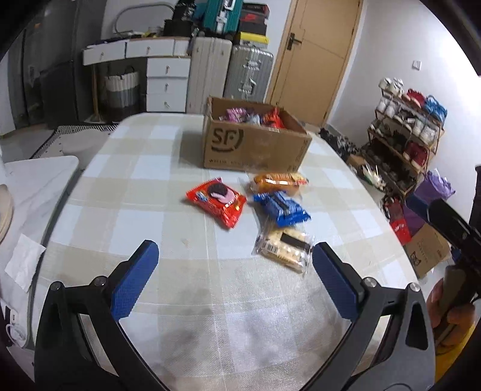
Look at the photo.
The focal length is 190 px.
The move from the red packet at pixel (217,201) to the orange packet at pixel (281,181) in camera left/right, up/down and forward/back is 10.9 centimetres right, 3.2 centimetres up and 5.5 centimetres forward.
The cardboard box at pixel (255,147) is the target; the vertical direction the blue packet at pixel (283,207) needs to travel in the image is up.
